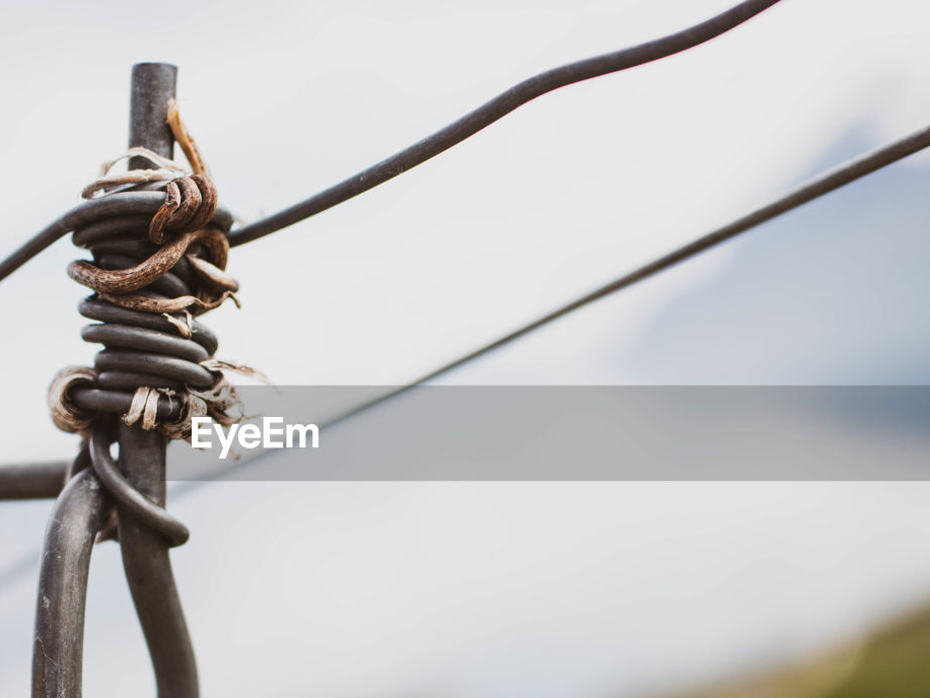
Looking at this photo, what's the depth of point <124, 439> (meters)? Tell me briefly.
The camera is separated from point <124, 439> by 0.122 m.

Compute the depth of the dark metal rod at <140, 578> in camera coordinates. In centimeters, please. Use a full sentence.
From the lens, the dark metal rod at <140, 578> is about 12.2 cm away.

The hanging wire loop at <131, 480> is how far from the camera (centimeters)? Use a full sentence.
The camera is separated from the hanging wire loop at <131, 480> by 12.2 cm.

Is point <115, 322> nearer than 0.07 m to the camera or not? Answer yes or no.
No

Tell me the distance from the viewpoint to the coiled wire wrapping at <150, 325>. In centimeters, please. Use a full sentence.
The camera sees the coiled wire wrapping at <150, 325> at a depth of 12.2 cm.

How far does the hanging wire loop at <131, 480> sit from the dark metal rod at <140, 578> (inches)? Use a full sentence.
The vector from the dark metal rod at <140, 578> to the hanging wire loop at <131, 480> has a length of 0.4 in.

